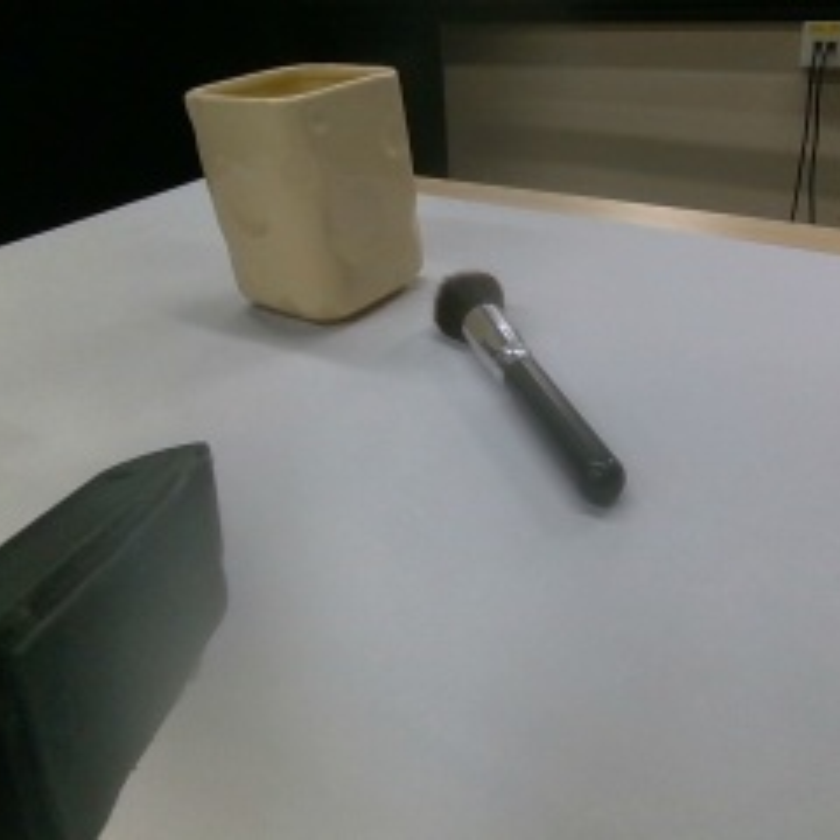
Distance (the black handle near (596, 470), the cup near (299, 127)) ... 0.204 meters
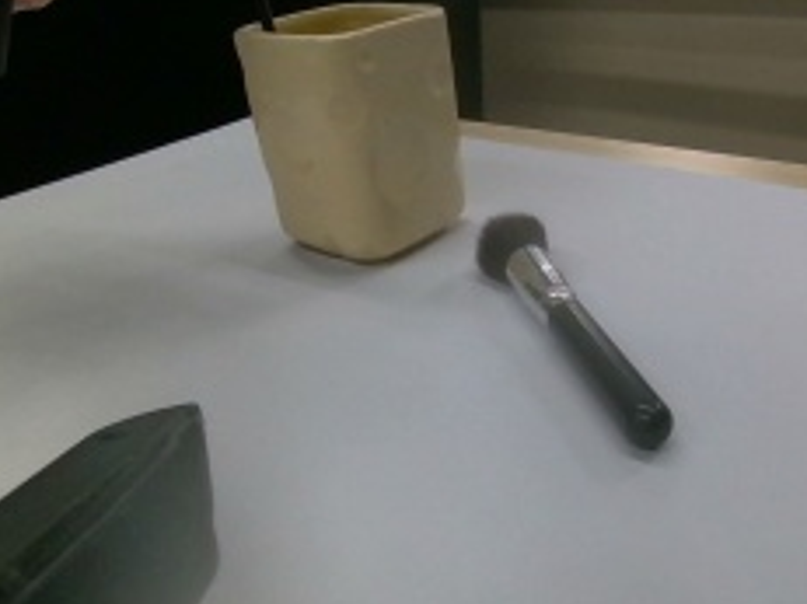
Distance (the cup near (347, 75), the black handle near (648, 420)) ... 0.205 meters
